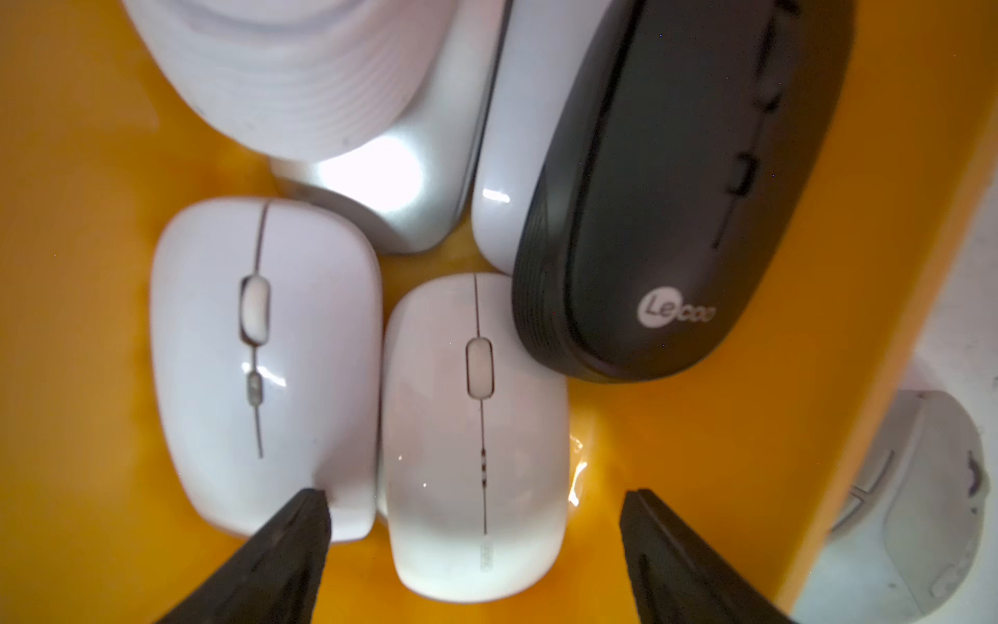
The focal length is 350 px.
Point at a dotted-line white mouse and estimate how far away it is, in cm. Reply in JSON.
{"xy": [475, 422], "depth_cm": 10.1}
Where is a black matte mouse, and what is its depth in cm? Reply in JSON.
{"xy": [664, 216], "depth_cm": 7.2}
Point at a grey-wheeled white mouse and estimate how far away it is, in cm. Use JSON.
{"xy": [259, 351], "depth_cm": 9.1}
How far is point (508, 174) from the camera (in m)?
0.096
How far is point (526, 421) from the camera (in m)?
0.104
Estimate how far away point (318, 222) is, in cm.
9.4
